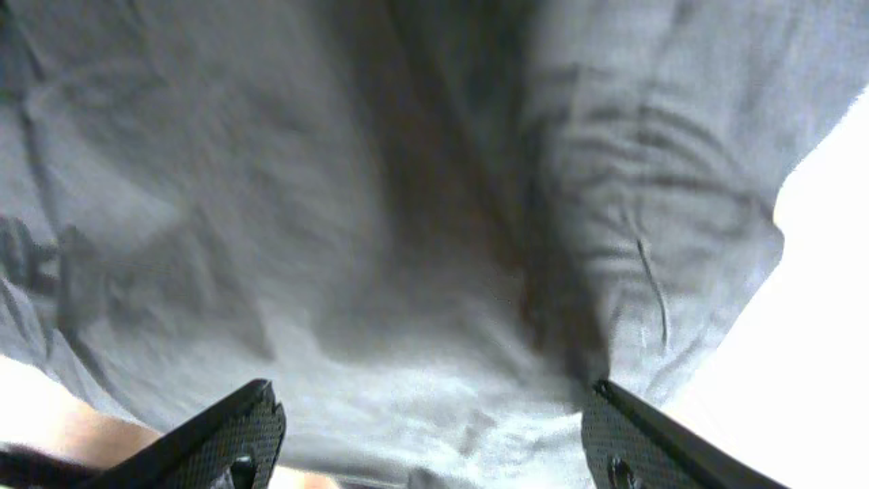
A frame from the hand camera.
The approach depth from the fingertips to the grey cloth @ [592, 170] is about 4.5 cm.
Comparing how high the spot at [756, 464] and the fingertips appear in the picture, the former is lower.
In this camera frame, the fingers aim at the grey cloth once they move up.
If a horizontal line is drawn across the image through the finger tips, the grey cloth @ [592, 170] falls above it.
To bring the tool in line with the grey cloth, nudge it right.
